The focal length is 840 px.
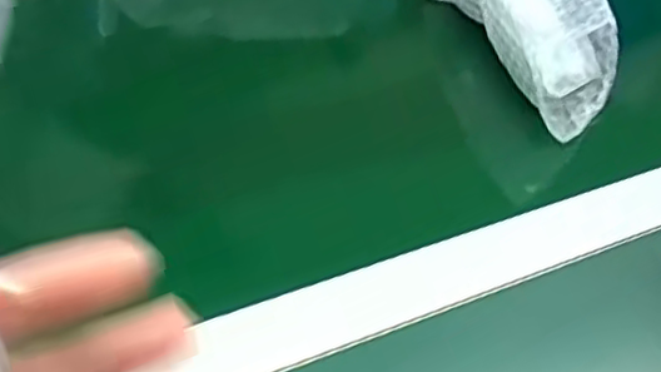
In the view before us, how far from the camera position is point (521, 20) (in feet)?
1.715

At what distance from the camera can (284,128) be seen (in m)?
0.963

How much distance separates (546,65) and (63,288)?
39.2cm

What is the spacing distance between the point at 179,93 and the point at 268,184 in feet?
0.468

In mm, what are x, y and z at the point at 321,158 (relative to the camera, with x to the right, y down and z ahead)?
(-10, -31, 957)

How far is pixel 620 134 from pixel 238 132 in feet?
1.535

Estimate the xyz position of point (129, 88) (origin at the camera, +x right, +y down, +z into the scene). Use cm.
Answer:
(-22.3, -10.9, 97.6)

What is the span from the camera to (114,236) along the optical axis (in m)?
0.175

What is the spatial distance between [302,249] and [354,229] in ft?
0.231

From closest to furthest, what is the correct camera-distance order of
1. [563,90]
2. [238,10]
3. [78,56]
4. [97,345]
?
[97,345], [563,90], [238,10], [78,56]

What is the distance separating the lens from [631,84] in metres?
1.002

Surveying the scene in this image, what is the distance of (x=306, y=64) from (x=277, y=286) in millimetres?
267

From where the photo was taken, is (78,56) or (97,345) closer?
(97,345)

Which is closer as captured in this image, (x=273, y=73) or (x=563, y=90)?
(x=563, y=90)

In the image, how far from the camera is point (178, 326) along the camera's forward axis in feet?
0.629

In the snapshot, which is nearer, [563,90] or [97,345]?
[97,345]

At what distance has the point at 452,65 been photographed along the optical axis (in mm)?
642

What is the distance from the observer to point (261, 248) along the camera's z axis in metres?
1.005

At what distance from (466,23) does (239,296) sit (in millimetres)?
519

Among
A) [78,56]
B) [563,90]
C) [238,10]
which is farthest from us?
[78,56]

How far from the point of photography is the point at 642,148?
1.029 m

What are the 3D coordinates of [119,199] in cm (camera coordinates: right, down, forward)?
(-24.0, 1.6, 99.5)

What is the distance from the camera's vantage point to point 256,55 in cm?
94.3
